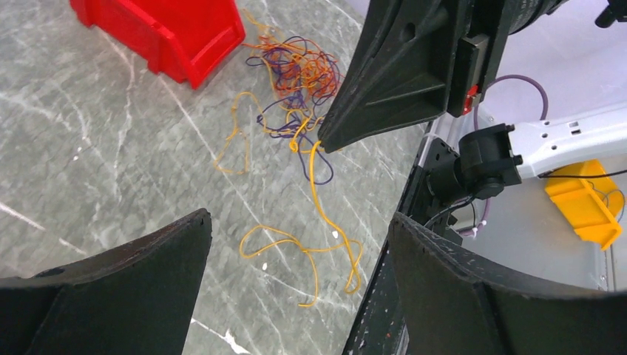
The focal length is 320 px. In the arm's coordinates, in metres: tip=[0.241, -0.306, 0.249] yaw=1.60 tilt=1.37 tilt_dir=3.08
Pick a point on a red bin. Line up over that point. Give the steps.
Red bin: at (185, 25)
Going straight down, the gripper lands at: (212, 283)
Error right in the image ≈ -0.088 m
Error up in the image ≈ 0.328 m
Image right, in the arm's axes = (cos(yaw), sin(yaw)) = (cos(1.60), sin(1.60)) = (-0.029, 1.000)
Image up, in the arm's axes = (-sin(yaw), cos(yaw)) = (-1.000, -0.029)
Move = error right · image right + error up · image up = -0.088 · (-0.029, 1.000) + 0.328 · (-1.000, -0.029) = (-0.325, -0.098) m
New position = tip + move = (0.241, -0.306) + (-0.325, -0.098) = (-0.084, -0.404) m
Length of the move = √((-0.325)² + (-0.098)²) = 0.339 m
Lined up already (within 0.02 m)? 0.339 ≥ 0.02, so no
